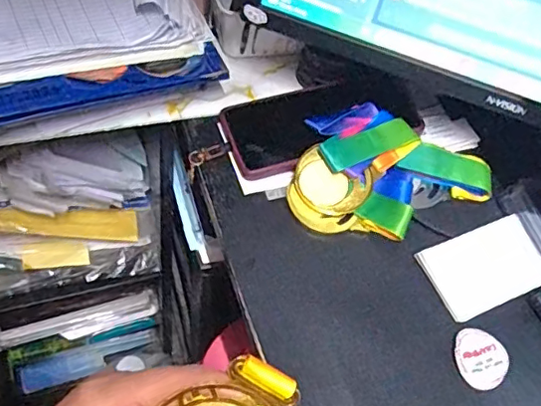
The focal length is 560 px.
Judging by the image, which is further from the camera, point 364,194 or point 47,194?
point 47,194

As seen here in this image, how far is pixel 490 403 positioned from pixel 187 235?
0.320 metres

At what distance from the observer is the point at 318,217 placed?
0.448m

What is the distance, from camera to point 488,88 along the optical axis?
421 mm

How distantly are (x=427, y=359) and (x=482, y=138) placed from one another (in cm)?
21.2

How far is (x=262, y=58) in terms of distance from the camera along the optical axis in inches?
21.51

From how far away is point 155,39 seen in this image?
447 millimetres

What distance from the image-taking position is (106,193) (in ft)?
2.111

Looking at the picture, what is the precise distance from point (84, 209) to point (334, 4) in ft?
1.274

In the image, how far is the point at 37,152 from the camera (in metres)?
0.609

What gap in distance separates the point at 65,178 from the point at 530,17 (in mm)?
485

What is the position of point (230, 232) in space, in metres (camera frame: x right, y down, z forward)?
(-0.032, 0.023, 0.436)

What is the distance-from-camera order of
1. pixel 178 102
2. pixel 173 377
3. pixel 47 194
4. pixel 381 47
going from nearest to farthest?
1. pixel 173 377
2. pixel 381 47
3. pixel 178 102
4. pixel 47 194

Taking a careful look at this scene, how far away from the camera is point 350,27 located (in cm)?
42.8

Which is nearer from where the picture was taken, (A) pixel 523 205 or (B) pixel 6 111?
(B) pixel 6 111

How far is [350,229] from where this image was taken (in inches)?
17.55

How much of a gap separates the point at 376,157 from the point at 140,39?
0.212 metres

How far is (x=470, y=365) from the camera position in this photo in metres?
0.391

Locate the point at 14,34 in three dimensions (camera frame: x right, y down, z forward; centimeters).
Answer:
(-19.6, -12.9, 42.5)

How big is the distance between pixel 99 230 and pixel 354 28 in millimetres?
394

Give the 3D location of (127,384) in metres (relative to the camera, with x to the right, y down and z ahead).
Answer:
(-0.063, 0.080, 0.245)

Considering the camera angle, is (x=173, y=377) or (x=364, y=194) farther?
(x=364, y=194)

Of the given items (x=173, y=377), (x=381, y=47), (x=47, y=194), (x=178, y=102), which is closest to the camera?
(x=173, y=377)
